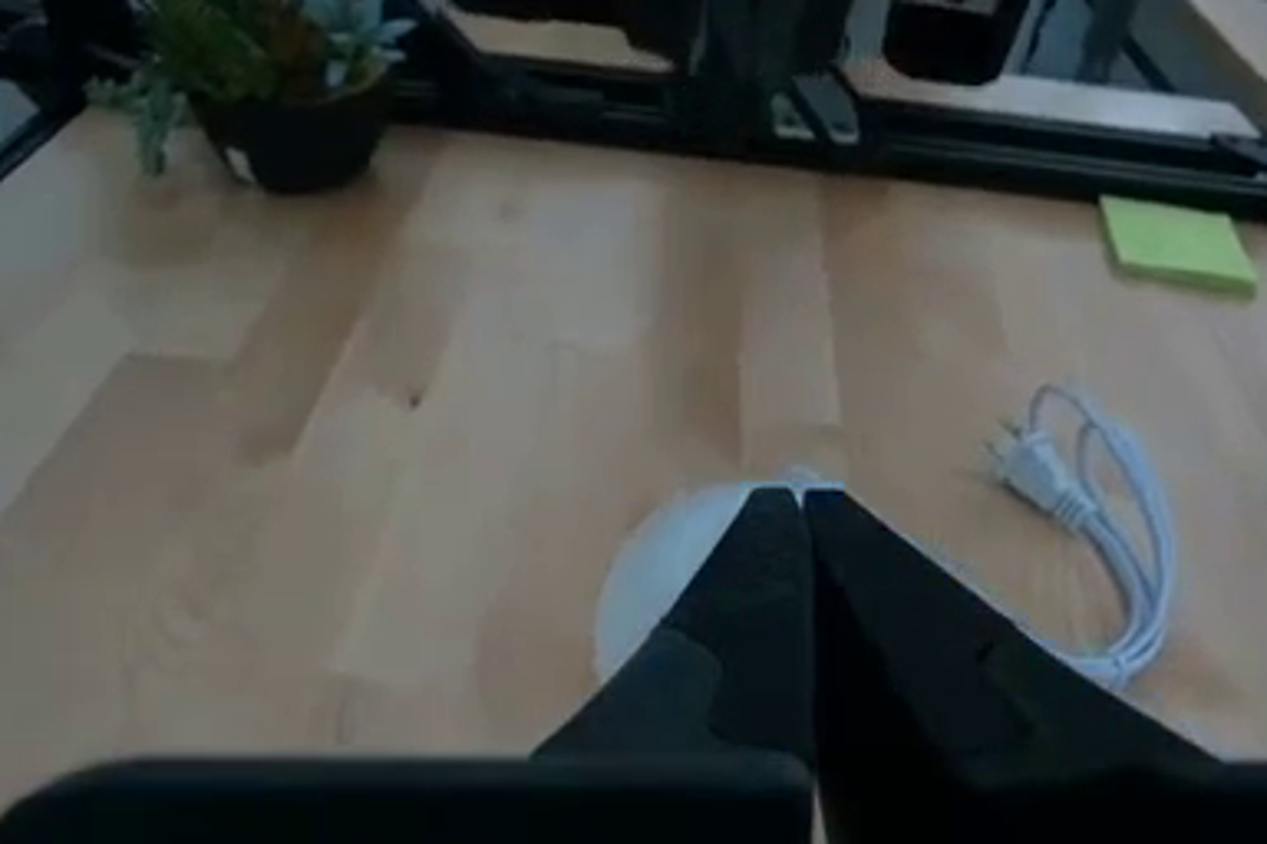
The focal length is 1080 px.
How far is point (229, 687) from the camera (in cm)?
33.1
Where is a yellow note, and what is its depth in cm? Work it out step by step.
Position in the image: (1172, 242)
Opposite edges: (1108, 233), (1248, 257)
Size in pixels = sqrt((1248 - 1108)^2 + (257 - 233)^2) = 142 px
True size ≈ 7.8 cm
Distance from the camera = focal length * true size / size in pixels = 1080 * 7.8 / 142 = 59.3 cm
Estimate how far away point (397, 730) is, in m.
0.33
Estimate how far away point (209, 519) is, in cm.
38.4
